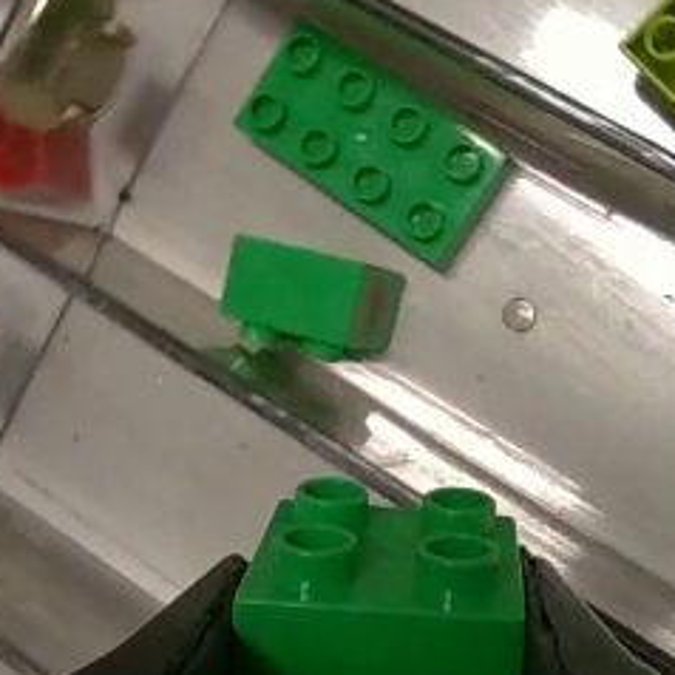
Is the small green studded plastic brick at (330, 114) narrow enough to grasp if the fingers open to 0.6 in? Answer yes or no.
no

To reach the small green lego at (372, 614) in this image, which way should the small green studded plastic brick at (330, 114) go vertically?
down

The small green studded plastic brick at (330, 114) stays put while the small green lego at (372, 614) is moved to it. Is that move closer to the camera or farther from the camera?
farther

